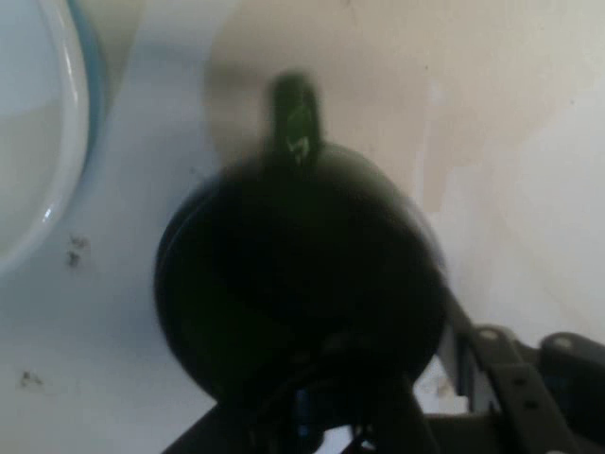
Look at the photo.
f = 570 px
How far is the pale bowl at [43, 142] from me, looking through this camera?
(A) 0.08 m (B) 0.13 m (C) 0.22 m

C

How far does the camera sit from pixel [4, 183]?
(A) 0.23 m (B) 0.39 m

A

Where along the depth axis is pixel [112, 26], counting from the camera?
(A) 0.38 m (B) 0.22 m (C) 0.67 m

B

